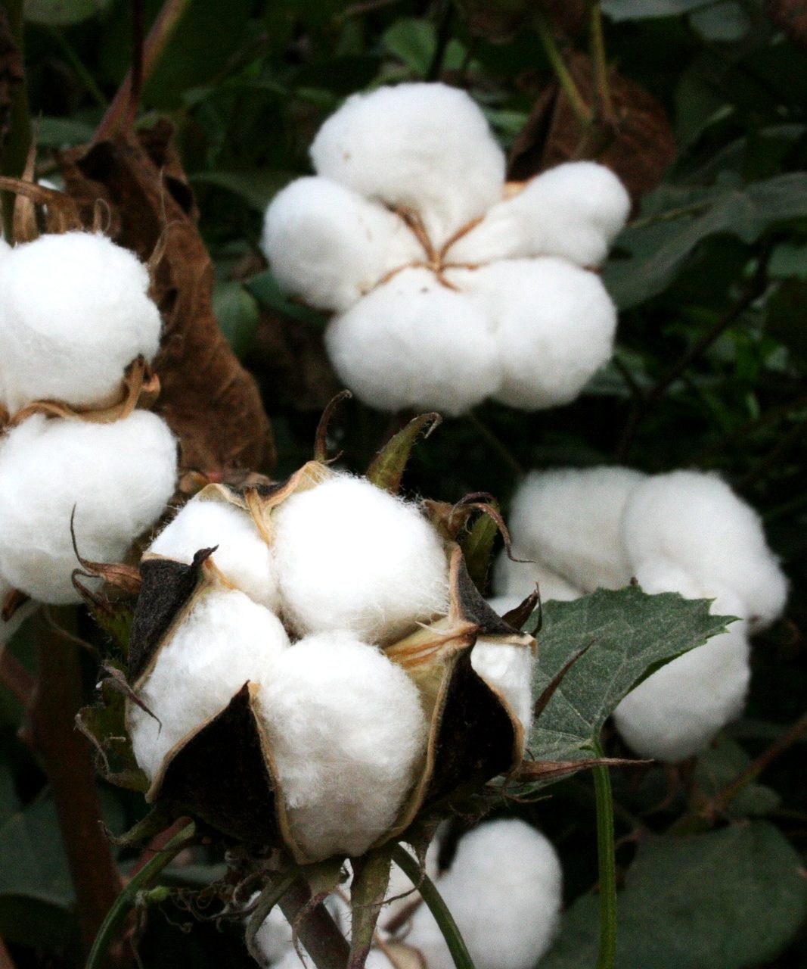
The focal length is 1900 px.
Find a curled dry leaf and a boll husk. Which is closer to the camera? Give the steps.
Curled dry leaf: at (179, 296), depth: about 37.0 cm
Boll husk: at (329, 683), depth: about 24.5 cm
Comparison: 24.5 < 37.0
Closer to the camera: boll husk
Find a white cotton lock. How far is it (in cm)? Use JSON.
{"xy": [340, 740], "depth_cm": 24.5}
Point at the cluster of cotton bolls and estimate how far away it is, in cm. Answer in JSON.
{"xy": [446, 258], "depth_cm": 42.1}
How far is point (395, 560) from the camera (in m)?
0.258
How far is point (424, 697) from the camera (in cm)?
25.1
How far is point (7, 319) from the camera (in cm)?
29.8
